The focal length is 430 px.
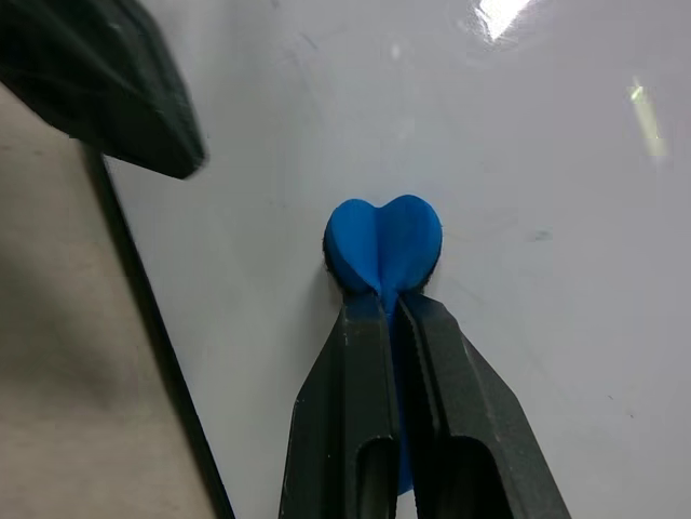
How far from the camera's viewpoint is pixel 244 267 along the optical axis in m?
0.133

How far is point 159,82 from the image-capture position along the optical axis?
0.079m

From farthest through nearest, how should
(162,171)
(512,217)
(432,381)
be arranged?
(512,217), (162,171), (432,381)

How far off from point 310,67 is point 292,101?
1.2 cm

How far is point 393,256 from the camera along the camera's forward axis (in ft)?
0.337

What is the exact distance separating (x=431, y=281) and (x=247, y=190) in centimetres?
6.4

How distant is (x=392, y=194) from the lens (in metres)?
0.126

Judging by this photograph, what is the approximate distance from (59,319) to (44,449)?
0.036m

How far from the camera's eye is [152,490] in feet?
0.412

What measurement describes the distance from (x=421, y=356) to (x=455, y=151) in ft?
0.236

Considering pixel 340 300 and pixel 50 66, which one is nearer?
pixel 50 66

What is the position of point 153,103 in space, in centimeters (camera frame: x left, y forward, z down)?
(3.4, 7.8, -2.9)

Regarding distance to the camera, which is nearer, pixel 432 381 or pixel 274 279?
pixel 432 381

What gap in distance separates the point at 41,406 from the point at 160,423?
0.111 feet

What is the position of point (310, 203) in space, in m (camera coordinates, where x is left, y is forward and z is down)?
(0.009, 0.131, -0.017)

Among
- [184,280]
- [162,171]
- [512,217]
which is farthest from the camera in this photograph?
[184,280]

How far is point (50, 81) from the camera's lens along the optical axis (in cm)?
7.9

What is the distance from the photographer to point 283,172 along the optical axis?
0.441 feet

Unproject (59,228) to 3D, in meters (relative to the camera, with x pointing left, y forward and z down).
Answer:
(0.091, 0.138, -0.010)

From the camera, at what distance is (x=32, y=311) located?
122mm

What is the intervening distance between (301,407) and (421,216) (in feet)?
0.184

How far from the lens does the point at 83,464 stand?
116mm

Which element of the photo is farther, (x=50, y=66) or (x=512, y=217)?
(x=512, y=217)
